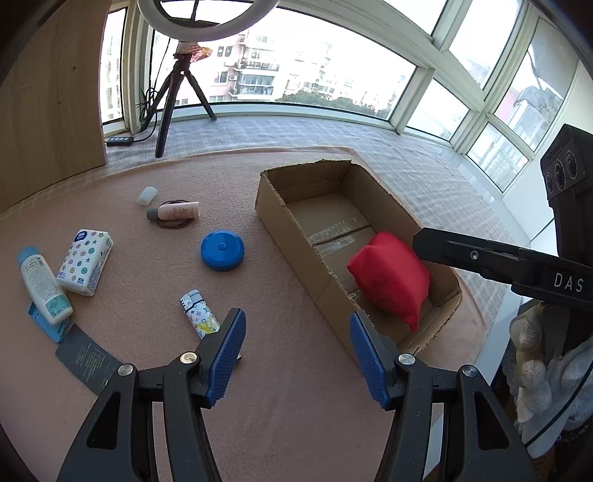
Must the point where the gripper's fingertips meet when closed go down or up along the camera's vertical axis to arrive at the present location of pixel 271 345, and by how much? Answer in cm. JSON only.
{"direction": "down", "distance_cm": 5.5}

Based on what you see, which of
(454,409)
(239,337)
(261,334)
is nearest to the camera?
(454,409)

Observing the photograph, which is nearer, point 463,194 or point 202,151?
point 202,151

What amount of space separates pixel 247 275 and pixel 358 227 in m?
0.182

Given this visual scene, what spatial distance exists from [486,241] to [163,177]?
38.9 centimetres

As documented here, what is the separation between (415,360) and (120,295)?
0.859 ft

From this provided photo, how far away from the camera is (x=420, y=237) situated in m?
0.120

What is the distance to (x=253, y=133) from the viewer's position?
445 millimetres

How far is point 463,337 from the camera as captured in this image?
27.6 cm

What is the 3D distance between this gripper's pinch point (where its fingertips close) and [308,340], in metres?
0.109

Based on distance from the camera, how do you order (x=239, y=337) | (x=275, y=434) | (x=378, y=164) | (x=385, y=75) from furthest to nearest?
(x=385, y=75) > (x=378, y=164) > (x=275, y=434) > (x=239, y=337)

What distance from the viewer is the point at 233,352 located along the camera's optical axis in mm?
96

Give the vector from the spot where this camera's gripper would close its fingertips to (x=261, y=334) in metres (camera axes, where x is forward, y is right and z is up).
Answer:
(0.084, -0.035, -0.046)

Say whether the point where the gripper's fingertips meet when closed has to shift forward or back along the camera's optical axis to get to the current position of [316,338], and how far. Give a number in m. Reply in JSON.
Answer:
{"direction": "forward", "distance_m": 0.096}

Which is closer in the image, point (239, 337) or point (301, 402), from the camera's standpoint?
point (239, 337)

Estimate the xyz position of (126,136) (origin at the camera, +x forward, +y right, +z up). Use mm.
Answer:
(327, -355, 241)

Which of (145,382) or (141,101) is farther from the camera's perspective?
(141,101)

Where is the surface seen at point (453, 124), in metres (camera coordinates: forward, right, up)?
(0.963, 0.926, 0.770)

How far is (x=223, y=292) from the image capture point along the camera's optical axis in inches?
8.99

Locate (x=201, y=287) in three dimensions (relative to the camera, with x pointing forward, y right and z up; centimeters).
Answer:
(22.4, -10.2, -3.6)

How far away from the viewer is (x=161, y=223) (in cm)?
25.0

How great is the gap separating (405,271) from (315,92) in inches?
23.75

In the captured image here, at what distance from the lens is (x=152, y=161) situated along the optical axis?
0.314 metres

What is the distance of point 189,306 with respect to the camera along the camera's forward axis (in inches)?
7.85

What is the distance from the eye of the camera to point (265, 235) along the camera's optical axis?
286 millimetres

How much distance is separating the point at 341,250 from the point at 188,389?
0.871 ft

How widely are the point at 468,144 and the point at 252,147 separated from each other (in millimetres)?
1433
